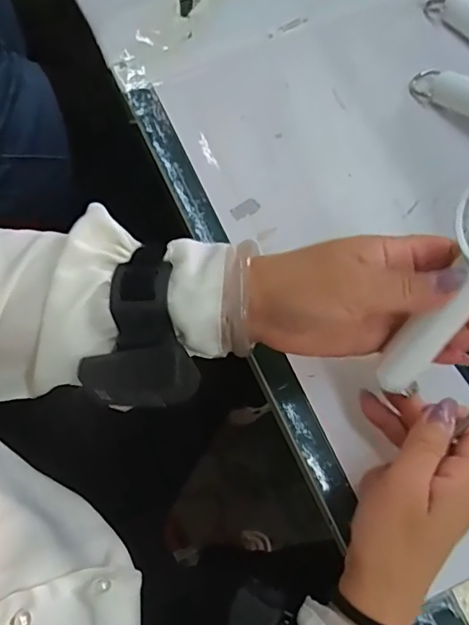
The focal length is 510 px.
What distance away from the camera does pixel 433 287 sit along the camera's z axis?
264mm

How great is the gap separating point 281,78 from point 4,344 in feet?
1.071

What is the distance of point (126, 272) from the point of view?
1.012 feet

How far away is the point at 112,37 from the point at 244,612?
1.544ft

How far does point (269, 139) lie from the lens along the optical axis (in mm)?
444

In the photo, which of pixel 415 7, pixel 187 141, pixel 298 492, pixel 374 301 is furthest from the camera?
pixel 298 492

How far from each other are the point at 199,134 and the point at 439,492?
0.327m

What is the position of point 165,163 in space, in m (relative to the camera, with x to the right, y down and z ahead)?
(-0.057, -0.118, 0.434)

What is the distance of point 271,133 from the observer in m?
0.447

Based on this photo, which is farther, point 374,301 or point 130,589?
point 130,589

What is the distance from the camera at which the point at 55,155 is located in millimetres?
670

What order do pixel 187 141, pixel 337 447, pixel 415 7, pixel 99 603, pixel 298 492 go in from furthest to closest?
pixel 298 492 → pixel 415 7 → pixel 187 141 → pixel 337 447 → pixel 99 603

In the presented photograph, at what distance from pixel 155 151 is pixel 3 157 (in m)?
0.288

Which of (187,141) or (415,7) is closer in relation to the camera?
(187,141)

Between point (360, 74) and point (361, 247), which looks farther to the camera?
point (360, 74)

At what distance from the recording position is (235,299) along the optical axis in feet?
0.968

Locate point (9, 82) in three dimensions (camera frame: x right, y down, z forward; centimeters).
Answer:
(-26.5, -26.4, 63.4)

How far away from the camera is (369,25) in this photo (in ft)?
1.650

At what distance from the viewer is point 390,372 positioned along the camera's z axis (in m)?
0.308

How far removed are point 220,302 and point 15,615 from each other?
19.0 cm

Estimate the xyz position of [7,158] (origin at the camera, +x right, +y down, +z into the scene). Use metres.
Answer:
(-0.271, -0.179, 0.632)

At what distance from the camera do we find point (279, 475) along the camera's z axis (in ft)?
3.418

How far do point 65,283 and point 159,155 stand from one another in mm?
178
